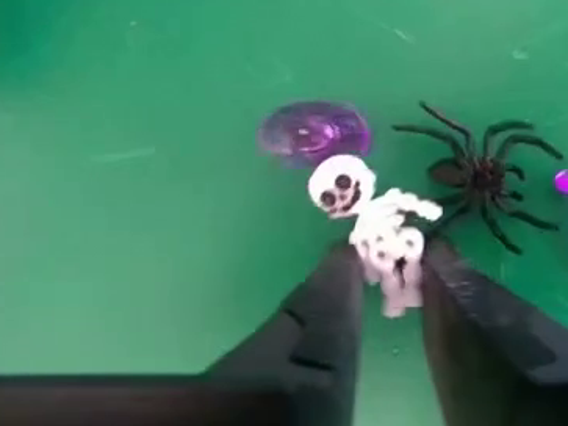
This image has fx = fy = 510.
How far do you reckon the black spider located at column 484, row 176 is from the white skeleton located at column 376, row 226?
Answer: 0.9 inches
depth from camera for the white skeleton located at column 376, row 226
Answer: 3.7 inches
how much deeper in the frame is the surface at column 69, row 165 than the black spider located at column 484, row 176
Answer: 1.3 inches
Please report the distance between the lens and the surface at column 440, row 303.
Answer: 3.4 inches
Checking: how far is the surface at column 523, row 260 from the surface at column 564, row 193?
Answer: 0.6 inches
distance camera the surface at column 492, row 173
Answer: 3.7 inches
